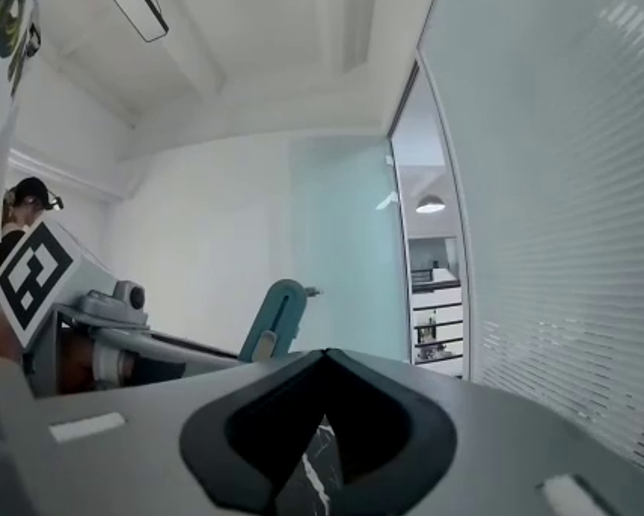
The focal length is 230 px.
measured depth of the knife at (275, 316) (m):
0.15
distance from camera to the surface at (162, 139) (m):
2.22
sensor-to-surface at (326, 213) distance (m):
1.98
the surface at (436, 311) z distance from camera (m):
2.36
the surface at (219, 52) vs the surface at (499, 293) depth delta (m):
1.16
